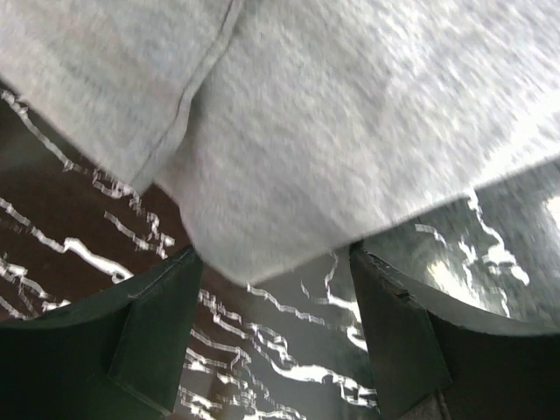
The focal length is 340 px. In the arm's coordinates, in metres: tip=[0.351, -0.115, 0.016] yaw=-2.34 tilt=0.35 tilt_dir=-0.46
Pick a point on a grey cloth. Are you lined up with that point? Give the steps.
Grey cloth: pixel (300, 126)
Going straight down, the gripper lands at: (276, 257)
Error right in the image ≈ 0.007 m
Error up in the image ≈ 0.057 m
Image right, in the arm's axes = (cos(yaw), sin(yaw)) = (cos(-2.34), sin(-2.34)) = (-0.696, -0.718)
Image up, in the arm's axes = (-sin(yaw), cos(yaw)) = (0.718, -0.696)
Move = error right × image right + error up × image up = 0.007 × (-0.696, -0.718) + 0.057 × (0.718, -0.696) = (0.036, -0.045) m
Goal = tip + move = (0.351, -0.115) + (0.036, -0.045) = (0.387, -0.160) m
Length of the move = √(0.036² + (-0.045)²) = 0.058 m
Lined up (within 0.02 m)? 0.058 ≥ 0.02, so no
